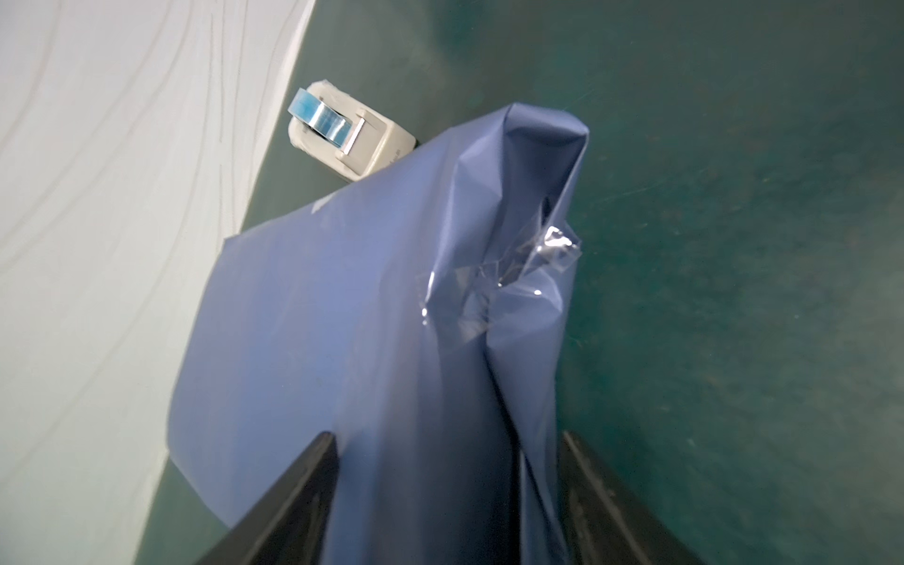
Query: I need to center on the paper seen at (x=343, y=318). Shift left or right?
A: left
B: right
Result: A: left
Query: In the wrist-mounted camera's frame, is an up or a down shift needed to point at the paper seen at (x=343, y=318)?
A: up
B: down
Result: A: up
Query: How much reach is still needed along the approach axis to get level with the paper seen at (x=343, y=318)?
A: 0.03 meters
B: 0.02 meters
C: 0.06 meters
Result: A: 0.03 meters
